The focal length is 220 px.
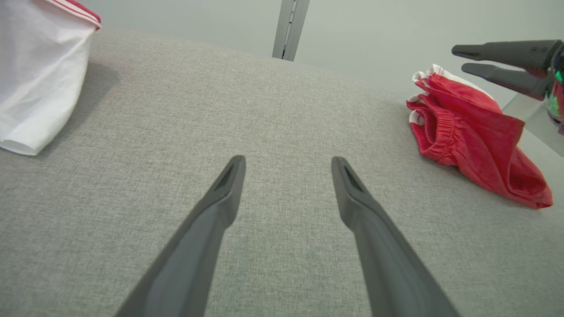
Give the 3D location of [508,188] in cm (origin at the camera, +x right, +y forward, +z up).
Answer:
(24.8, 22.3, -4.0)

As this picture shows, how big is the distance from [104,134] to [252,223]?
14.6cm

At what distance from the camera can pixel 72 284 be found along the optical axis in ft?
0.37

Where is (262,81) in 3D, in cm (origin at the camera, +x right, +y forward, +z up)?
(-2.6, 29.4, 9.7)

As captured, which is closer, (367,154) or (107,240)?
(107,240)

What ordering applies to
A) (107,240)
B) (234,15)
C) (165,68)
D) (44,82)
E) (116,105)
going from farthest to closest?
(234,15)
(165,68)
(116,105)
(44,82)
(107,240)

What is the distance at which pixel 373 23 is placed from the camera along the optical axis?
0.64m

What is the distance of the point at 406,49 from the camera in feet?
2.30

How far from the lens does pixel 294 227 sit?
0.16 m

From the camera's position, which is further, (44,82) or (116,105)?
(116,105)

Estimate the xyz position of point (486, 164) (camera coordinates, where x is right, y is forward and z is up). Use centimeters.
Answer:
(22.0, 22.3, -1.4)

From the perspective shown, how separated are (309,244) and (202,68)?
255 mm

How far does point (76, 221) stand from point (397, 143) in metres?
0.30

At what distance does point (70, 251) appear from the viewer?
12.1 cm

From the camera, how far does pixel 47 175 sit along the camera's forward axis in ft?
0.48

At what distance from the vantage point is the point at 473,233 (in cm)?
19.1

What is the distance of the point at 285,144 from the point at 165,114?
0.394ft

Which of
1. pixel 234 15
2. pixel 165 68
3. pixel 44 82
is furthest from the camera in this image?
pixel 234 15

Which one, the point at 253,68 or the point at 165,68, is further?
the point at 253,68

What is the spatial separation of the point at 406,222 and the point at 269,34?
649mm

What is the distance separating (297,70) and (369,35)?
1.505 feet

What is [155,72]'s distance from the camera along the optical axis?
256 mm

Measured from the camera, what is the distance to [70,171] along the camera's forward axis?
0.15 m
